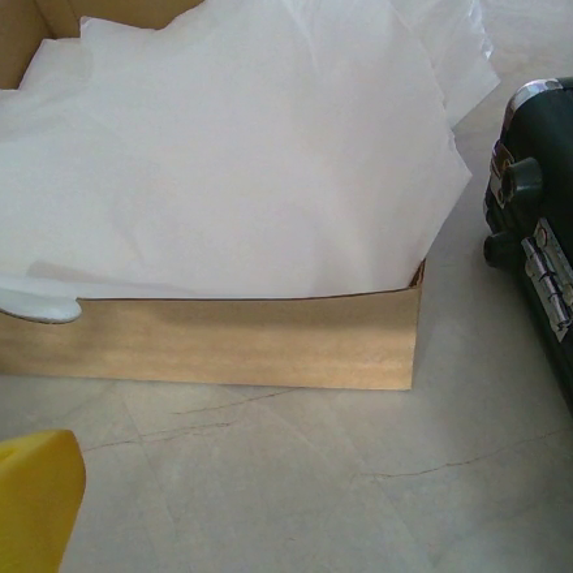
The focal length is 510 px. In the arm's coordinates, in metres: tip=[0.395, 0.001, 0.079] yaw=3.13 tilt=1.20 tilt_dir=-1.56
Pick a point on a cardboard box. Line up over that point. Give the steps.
Cardboard box: at (352, 341)
Spot straight below the gripper: (349, 548)
Offset right in the picture ~ 0.003 m
Offset up in the picture ~ 0.044 m
Picture right, in the arm's axes = (cos(yaw), sin(yaw)) = (cos(3.13), sin(3.13)) = (-1.000, 0.012)
Picture up, in the arm's axes = (-sin(yaw), cos(yaw)) = (-0.012, -1.000)
Move = offset right * picture right + offset up * picture up = 0.003 * (-1.000, 0.012) + 0.044 * (-0.012, -1.000) = (-0.004, -0.044) m
Target = tip + move = (0.395, 0.001) + (-0.004, -0.044) = (0.391, -0.043) m
Distance to move = sqrt((-0.004)**2 + (-0.044)**2) = 0.044 m
Already lined up (within 0.02 m)? 0.044 >= 0.02, so no
